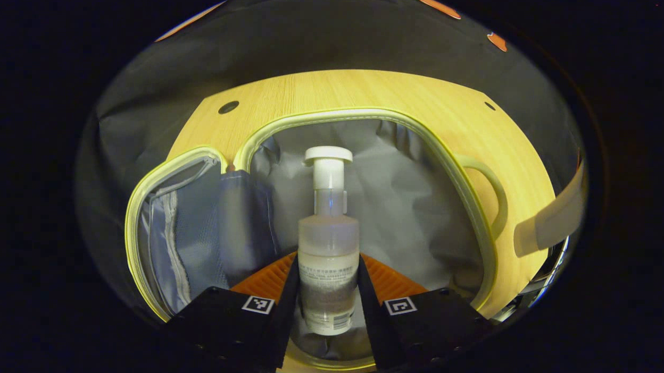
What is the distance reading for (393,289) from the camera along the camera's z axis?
79 mm

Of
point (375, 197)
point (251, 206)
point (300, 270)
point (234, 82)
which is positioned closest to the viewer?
point (300, 270)

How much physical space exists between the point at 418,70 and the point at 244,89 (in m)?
0.572

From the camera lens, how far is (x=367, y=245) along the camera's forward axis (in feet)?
0.589

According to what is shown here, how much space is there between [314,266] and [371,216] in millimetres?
114

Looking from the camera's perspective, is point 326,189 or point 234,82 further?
point 234,82

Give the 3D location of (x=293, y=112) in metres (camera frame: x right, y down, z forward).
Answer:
(-0.080, -0.176, 0.320)

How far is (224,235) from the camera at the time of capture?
0.122 metres

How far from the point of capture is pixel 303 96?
34.8cm

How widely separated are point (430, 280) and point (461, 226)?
83mm

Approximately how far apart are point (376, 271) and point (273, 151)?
0.629 ft

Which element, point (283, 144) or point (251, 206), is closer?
point (251, 206)

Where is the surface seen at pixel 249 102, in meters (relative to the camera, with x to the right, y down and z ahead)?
(-0.208, -0.244, 0.349)

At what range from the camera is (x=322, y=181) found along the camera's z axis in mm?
114

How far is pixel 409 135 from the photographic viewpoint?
0.196m

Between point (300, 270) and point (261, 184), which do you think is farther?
point (261, 184)

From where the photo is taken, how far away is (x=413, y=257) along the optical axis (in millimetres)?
168

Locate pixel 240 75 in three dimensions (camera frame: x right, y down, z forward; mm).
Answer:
(-271, -379, 346)

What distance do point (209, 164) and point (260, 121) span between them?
170 mm

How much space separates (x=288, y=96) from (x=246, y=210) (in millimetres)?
345

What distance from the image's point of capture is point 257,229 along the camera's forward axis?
0.142 meters

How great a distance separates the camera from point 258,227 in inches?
5.77

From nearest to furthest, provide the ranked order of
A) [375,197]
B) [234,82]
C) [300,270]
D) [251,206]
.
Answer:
[300,270] → [251,206] → [375,197] → [234,82]
